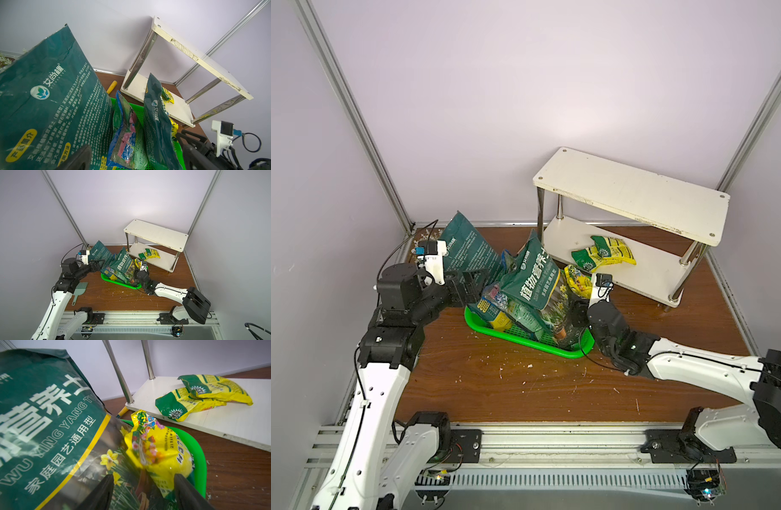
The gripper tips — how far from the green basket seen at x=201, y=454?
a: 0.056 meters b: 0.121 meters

b

